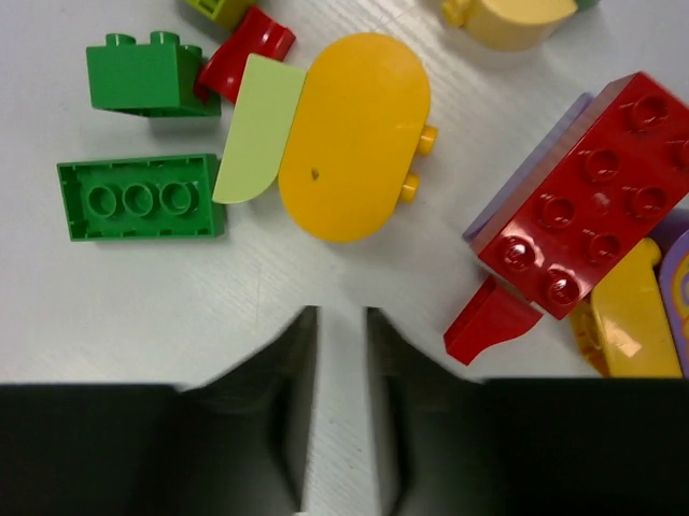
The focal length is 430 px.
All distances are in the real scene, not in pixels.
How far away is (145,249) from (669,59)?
20.3 cm

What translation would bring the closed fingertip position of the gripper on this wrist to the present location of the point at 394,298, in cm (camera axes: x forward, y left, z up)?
(1.8, -2.1, 0.4)

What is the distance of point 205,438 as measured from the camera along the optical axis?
0.055 meters

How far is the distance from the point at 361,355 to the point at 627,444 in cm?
14.7

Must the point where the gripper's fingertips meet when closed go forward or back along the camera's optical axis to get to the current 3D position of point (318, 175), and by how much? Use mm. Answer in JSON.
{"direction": "back", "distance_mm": 19}

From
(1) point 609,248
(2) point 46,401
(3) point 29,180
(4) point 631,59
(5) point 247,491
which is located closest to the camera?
(2) point 46,401

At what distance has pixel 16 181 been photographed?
0.181 meters

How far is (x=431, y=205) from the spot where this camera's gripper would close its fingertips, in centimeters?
5.2

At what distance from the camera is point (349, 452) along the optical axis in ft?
0.609

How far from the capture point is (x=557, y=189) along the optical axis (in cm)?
11.3

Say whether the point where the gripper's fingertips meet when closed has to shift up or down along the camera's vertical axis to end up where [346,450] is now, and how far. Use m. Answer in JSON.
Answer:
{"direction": "down", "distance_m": 0.065}

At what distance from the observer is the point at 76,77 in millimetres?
167

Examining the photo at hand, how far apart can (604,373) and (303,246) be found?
0.117 meters

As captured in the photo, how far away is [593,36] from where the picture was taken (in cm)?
13.7

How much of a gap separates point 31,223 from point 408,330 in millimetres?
173

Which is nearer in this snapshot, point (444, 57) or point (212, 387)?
point (212, 387)

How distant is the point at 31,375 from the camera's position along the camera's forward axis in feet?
0.667

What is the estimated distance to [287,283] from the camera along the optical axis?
17.2 centimetres

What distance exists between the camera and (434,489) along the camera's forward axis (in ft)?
0.232

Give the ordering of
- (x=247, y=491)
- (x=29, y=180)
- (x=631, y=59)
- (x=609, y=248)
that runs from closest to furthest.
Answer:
(x=247, y=491), (x=609, y=248), (x=631, y=59), (x=29, y=180)

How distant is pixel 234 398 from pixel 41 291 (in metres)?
0.166

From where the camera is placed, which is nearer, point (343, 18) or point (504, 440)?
point (504, 440)

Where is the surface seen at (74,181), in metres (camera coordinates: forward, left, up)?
(0.169, 0.107, 0.030)

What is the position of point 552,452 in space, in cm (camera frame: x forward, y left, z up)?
(3.7, -1.9, -1.7)

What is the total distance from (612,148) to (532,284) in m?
0.041

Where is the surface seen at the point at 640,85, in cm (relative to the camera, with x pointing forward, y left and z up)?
(10.4, -7.4, 4.2)
